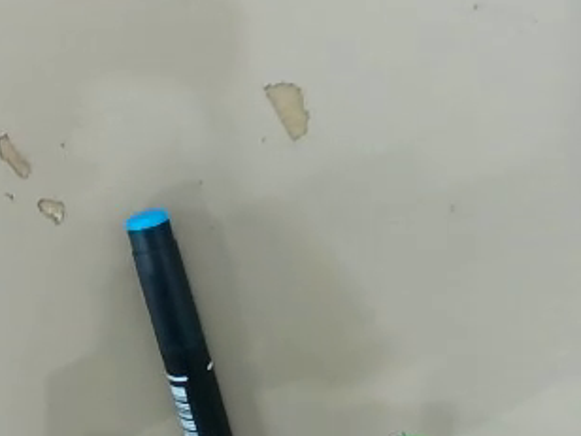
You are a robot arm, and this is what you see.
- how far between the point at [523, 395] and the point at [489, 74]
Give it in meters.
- About 0.079 m apart.
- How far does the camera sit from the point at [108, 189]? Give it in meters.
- Its depth is about 0.137 m.
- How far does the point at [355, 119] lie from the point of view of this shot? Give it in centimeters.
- About 14.2 cm.
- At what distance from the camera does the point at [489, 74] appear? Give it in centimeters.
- It's about 14.4 cm away.
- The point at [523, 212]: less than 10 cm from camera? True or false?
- false
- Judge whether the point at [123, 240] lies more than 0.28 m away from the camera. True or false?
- false
